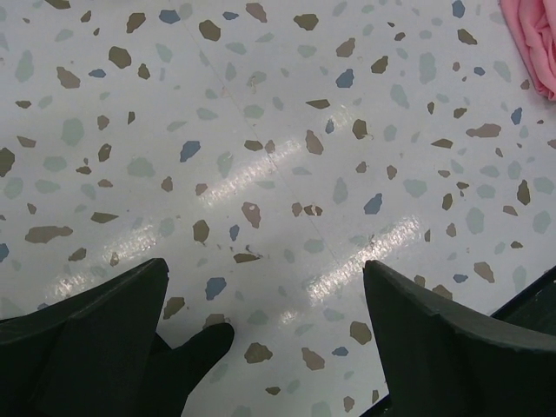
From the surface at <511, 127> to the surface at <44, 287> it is 38.1 cm.
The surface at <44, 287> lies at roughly 23.4 cm from the camera.
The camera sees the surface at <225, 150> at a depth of 25.5 cm.
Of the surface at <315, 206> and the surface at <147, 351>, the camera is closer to the surface at <147, 351>.
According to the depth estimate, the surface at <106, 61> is 25.2 cm from the camera.
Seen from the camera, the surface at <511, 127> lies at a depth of 28.1 cm.
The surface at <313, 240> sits 25.5 cm from the camera.
